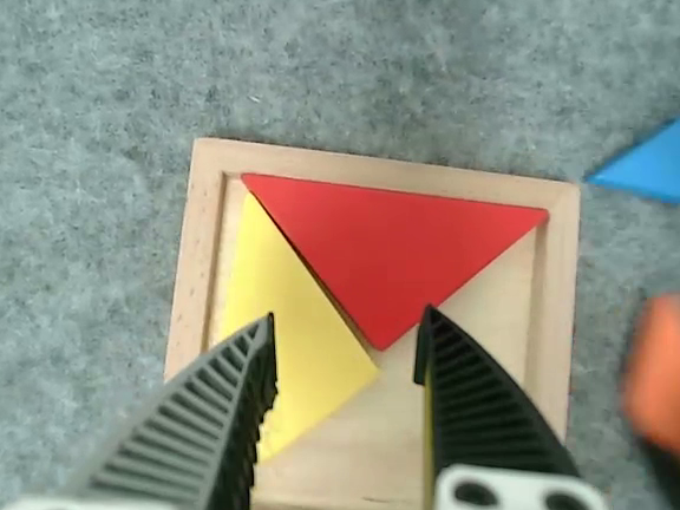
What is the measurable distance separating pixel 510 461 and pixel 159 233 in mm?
125

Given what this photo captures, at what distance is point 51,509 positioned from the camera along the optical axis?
70 mm

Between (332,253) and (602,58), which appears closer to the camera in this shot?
(332,253)

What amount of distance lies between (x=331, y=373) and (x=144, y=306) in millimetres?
62

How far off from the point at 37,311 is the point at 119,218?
3.7cm

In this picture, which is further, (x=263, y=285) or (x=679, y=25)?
(x=679, y=25)

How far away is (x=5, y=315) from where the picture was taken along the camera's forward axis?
0.162 metres

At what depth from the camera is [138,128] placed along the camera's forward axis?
0.559 ft

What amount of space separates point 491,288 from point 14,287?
0.490ft

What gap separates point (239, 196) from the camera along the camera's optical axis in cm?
16.6

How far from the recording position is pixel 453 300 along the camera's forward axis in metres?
0.172

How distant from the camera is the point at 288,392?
159 mm

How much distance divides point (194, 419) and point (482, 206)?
0.112 metres

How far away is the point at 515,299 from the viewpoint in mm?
173

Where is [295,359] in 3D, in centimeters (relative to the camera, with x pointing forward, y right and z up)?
(16.0, -1.3, -3.1)

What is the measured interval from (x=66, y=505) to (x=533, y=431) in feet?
0.233

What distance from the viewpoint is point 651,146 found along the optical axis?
177 mm

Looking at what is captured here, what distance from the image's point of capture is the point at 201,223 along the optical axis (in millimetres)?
165

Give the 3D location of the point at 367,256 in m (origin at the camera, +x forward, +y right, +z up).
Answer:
(0.163, 0.008, -0.001)

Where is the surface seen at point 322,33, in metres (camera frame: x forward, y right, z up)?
(0.179, -0.006, 0.074)
